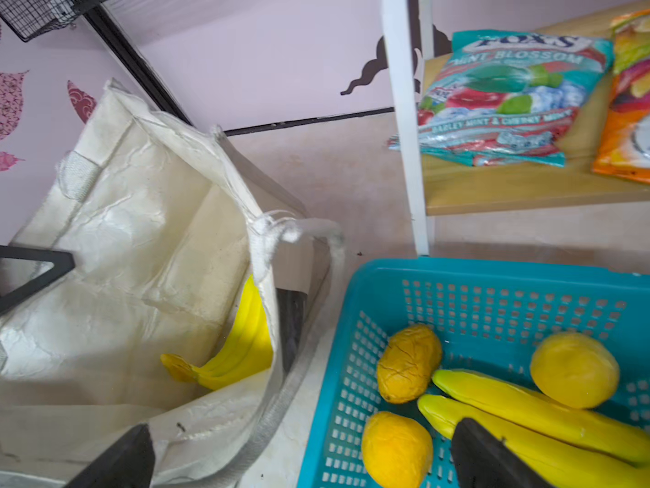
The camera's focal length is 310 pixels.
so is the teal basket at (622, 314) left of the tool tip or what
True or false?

false

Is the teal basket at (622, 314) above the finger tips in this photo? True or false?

true

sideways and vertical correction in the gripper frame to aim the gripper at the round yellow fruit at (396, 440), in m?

0.084 m to the right, then 0.163 m down

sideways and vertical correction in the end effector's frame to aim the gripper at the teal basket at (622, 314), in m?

0.249 m to the right, then 0.053 m down

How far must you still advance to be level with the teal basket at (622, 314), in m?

0.131 m

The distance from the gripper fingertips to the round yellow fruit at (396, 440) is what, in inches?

8.4 in

